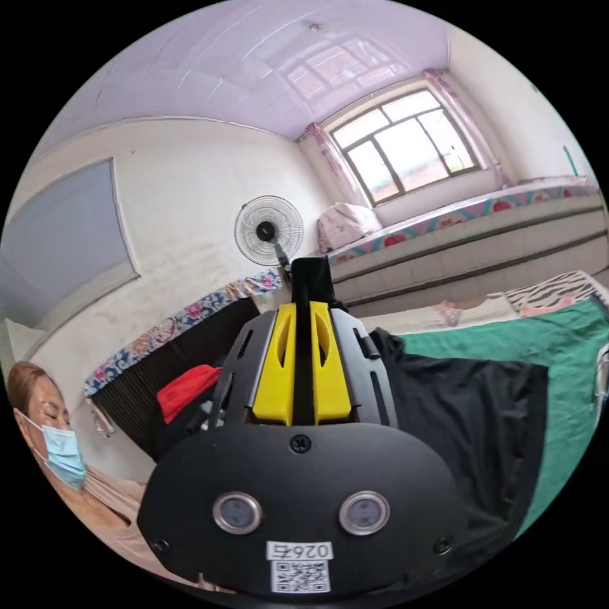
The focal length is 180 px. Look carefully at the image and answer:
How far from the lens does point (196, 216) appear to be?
5.694ft

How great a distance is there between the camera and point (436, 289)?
1.492 m

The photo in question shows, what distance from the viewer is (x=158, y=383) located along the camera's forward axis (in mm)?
1233

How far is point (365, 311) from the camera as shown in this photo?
2.077 m

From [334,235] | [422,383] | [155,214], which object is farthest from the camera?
[334,235]

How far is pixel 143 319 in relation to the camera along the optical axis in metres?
1.321

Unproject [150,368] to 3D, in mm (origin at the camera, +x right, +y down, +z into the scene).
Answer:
(-1414, 546, 1214)

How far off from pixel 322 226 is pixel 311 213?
0.356 metres

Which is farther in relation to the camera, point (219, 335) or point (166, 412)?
point (219, 335)

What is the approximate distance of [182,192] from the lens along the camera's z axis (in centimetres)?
159.7

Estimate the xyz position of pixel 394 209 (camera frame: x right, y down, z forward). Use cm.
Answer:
(202.7, -220.9, 327.5)

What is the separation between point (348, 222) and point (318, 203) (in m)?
0.937

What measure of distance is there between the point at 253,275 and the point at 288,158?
109.90 inches

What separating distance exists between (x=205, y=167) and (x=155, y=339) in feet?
7.603

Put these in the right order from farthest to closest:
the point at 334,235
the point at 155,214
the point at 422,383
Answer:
the point at 334,235 → the point at 155,214 → the point at 422,383

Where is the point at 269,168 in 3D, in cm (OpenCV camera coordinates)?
(-60.7, -250.3, 254.3)

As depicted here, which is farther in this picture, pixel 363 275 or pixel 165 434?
pixel 363 275

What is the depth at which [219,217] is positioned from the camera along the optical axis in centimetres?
193.6

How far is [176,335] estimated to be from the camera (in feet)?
4.663

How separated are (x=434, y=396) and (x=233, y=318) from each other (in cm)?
183.7

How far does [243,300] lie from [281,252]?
679mm

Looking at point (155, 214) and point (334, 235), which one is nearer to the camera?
point (155, 214)

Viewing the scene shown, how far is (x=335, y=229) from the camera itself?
9.775 ft
